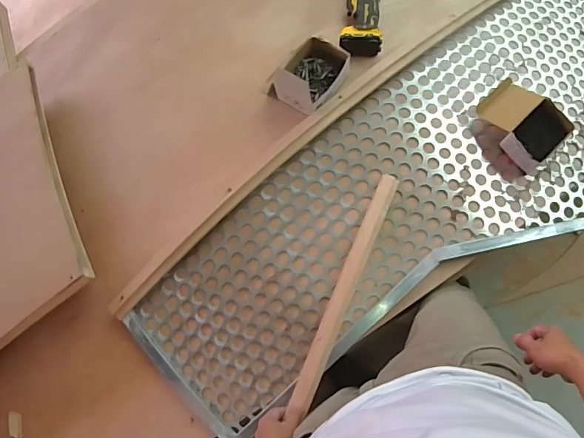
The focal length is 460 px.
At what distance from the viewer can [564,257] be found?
129.5 cm

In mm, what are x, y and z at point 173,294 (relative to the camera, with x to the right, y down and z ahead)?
(-238, 141, 869)

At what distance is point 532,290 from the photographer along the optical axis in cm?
131.4

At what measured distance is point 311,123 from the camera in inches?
33.90

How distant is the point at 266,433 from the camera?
0.67m

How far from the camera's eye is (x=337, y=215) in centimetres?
85.8

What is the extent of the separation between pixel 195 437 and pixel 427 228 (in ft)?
2.00

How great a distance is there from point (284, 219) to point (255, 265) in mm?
104

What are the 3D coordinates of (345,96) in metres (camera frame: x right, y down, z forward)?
(0.097, -0.239, 0.865)

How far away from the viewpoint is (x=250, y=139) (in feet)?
2.94

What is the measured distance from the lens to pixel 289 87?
0.83 metres

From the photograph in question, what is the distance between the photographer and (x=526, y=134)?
815mm

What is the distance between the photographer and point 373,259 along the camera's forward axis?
2.720ft

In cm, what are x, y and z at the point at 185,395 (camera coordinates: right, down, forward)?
(-21.5, 32.8, 81.1)
